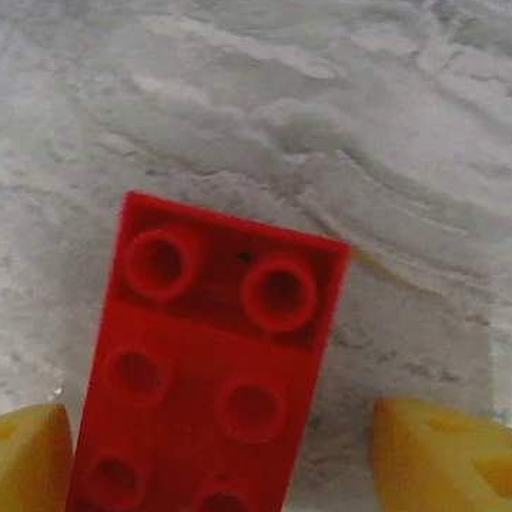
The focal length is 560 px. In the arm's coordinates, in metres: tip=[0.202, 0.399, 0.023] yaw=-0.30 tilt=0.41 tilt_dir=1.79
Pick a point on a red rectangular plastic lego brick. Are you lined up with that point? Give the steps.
Red rectangular plastic lego brick: at (207, 404)
Going straight down, the gripper lands at: (222, 429)
Error right in the image ≈ 0.001 m
Error up in the image ≈ 0.011 m
Image right, in the arm's axes = (cos(yaw), sin(yaw)) = (cos(-0.30), sin(-0.30)) = (0.955, -0.296)
Image up, in the arm's axes = (-sin(yaw), cos(yaw)) = (0.296, 0.955)
Move = error right × image right + error up × image up = 0.001 × (0.955, -0.296) + 0.011 × (0.296, 0.955) = (0.004, 0.010) m
Goal = tip + move = (0.202, 0.399) + (0.004, 0.010) = (0.206, 0.409) m
Distance to move = √(0.004² + 0.010²) = 0.011 m
Lined up (within 0.02 m)? 0.011 < 0.02, so yes
